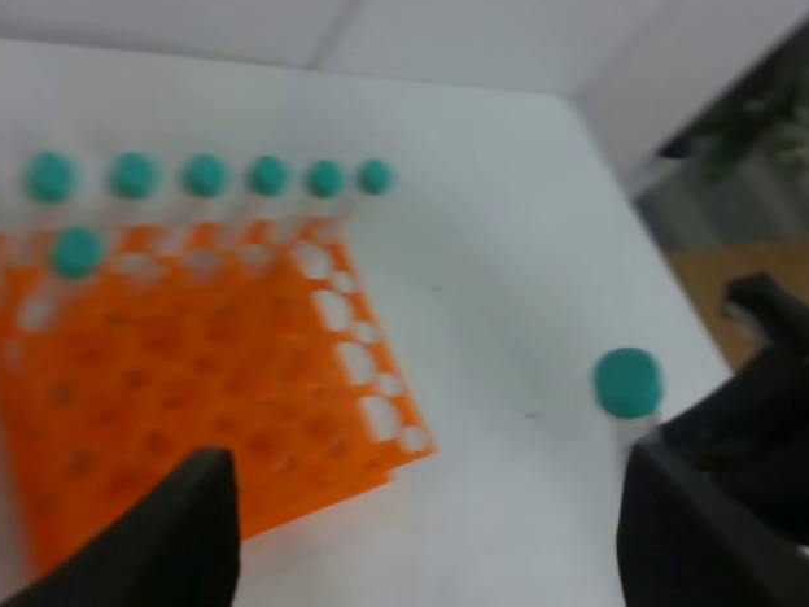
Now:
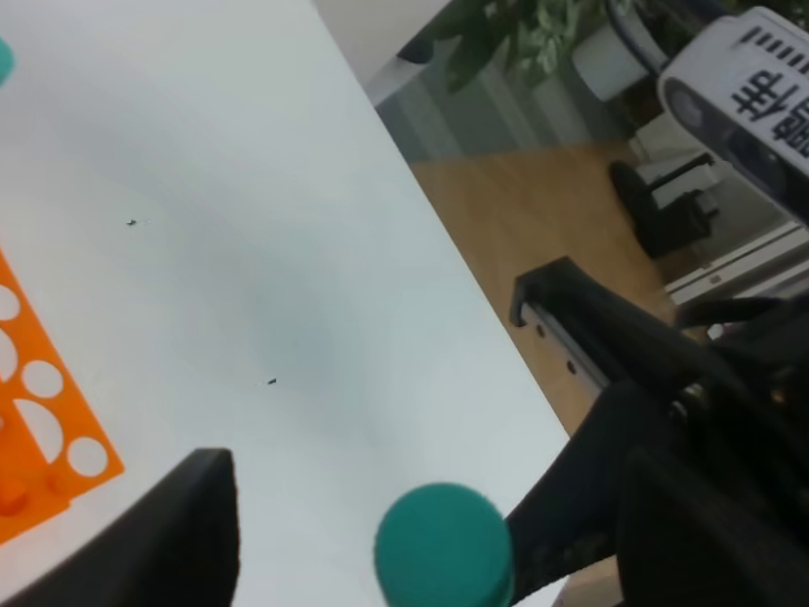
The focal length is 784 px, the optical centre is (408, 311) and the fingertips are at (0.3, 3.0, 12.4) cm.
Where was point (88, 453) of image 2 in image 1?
[415, 436]
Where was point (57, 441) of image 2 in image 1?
[397, 425]
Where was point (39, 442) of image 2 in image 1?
[378, 431]
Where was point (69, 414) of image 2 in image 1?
[405, 408]
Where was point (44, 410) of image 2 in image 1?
[390, 404]
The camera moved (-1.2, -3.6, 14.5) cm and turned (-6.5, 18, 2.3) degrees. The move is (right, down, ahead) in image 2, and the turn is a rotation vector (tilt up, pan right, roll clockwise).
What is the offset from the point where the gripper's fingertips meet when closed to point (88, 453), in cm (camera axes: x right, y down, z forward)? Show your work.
Match in image 1: (415, 436)
Lens distortion: small
With the camera's turn undone = (415, 436) rotated by (6.5, -18, -2.3) degrees = (166, 354)
Disparity in y = 354 - 453 = -99 px
Pixels from centre = 354 - 311 = 43 px
Depth = (focal length × move down - pixels from centre × move ahead) / disparity = (784 × (-3.6) - 43 × 14.5) / (-99) = (-2822.4 - 623.5) / (-99) = -3445.9 / (-99) = 34.8 cm
Right of the camera ≈ -14.0 cm
Down from the camera ≈ 6.2 cm
From the fingertips = (right, down, depth) - fingertips = (-14.0, 6.2, 34.8) - (0.3, 3.0, 12.4) = (-14.3, 3.2, 22.4) cm
Between the fingers? no
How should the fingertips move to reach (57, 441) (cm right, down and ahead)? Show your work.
Match in image 1: (397, 425)
Lens distortion: small
With the camera's turn undone = (397, 425) rotated by (6.5, -18, -2.3) degrees = (145, 344)
Disparity in y = 344 - 441 = -97 px
Pixels from centre = 344 - 311 = 33 px
Depth = (focal length × move down - pixels from centre × move ahead) / disparity = (784 × (-3.6) - 33 × 14.5) / (-97) = (-2822.4 - 478.5) / (-97) = -3300.9 / (-97) = 34.0 cm
Right of the camera ≈ -15.0 cm
Down from the camera ≈ 5.6 cm
From the fingertips = (right, down, depth) - fingertips = (-15.0, 5.6, 34.0) - (0.3, 3.0, 12.4) = (-15.3, 2.6, 21.6) cm
Between the fingers? no
